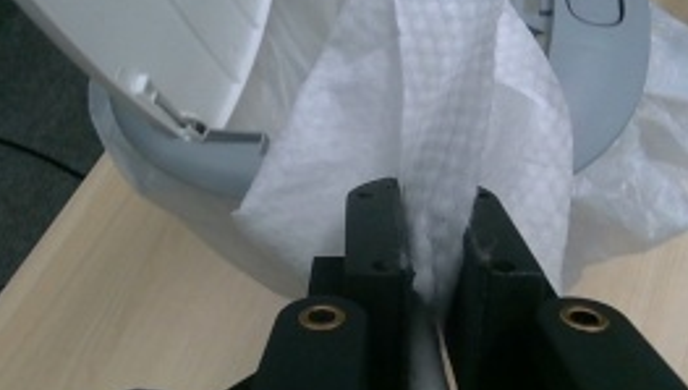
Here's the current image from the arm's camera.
Prompt: How far is the point at (27, 357) from where the picture was taken (centimeters)?
Response: 44.6

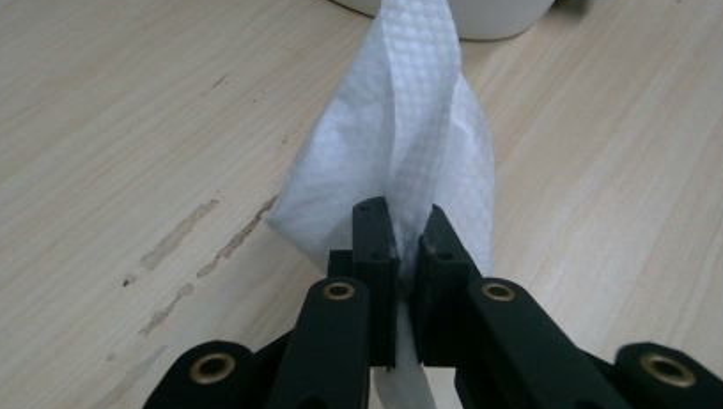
Prompt: How far is the point at (562, 87) from where the picture was taken (centimeters)?
Response: 22.8

